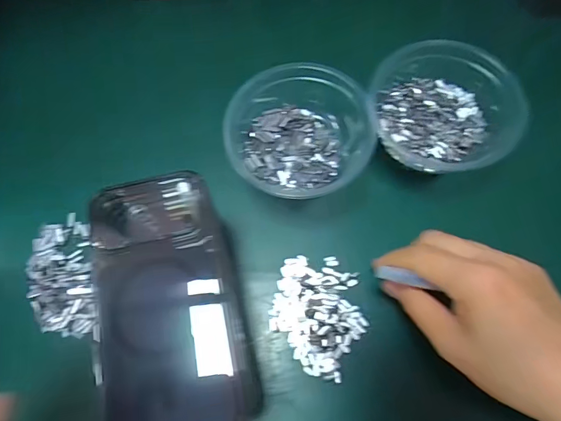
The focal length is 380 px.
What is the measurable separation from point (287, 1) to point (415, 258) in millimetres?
355

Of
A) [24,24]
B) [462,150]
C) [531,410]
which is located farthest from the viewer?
[24,24]

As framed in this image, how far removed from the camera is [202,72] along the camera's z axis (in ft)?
1.575

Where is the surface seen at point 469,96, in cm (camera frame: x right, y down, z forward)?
(15.8, -9.5, 32.5)

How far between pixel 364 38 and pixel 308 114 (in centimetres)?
16.6

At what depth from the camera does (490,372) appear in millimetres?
211

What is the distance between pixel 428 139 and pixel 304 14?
0.239 m

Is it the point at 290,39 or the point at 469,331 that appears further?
the point at 290,39

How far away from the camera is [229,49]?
18.74 inches

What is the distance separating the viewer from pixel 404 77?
13.05 inches

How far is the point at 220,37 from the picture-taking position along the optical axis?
472 mm

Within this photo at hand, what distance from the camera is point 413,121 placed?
317 millimetres

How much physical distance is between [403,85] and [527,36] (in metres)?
0.148

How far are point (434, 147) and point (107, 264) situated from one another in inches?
10.12

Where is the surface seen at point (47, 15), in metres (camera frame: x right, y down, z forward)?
(-0.243, -0.203, 0.393)

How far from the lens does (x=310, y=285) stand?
0.292 m

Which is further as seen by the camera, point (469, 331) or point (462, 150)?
point (462, 150)

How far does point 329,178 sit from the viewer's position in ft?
1.008

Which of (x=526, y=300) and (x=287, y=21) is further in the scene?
(x=287, y=21)

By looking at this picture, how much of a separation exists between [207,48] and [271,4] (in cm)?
9.2

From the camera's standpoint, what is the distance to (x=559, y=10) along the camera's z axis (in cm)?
36.9

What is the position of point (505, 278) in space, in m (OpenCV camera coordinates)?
(0.122, 0.037, 0.211)

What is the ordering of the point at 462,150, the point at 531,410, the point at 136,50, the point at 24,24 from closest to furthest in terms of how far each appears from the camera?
the point at 531,410
the point at 462,150
the point at 24,24
the point at 136,50
